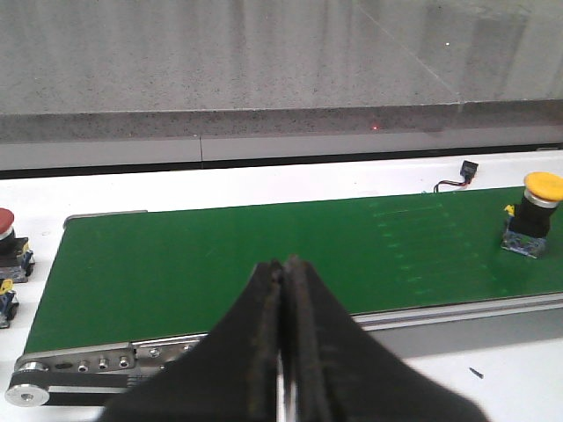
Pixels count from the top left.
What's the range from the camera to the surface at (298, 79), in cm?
66.6 centimeters.

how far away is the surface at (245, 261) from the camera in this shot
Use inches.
15.4 inches.

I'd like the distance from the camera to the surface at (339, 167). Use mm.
644 millimeters.

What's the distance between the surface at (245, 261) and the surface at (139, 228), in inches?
4.4 inches.

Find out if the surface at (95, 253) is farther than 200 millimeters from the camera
Yes.

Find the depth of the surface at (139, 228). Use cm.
42.0 centimeters.

